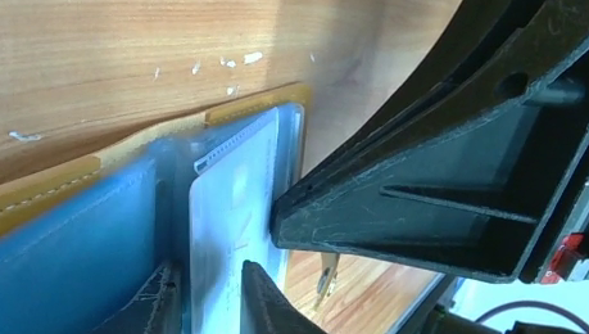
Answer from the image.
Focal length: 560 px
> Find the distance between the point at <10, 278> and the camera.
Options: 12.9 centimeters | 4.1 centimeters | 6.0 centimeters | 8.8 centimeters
8.8 centimeters
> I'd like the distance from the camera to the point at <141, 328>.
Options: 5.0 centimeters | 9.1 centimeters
9.1 centimeters
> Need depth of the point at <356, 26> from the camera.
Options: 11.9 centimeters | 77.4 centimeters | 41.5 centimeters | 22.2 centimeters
22.2 centimeters
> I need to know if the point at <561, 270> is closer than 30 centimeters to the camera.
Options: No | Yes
Yes
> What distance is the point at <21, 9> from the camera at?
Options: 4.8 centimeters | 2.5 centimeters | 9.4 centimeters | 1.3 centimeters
9.4 centimeters
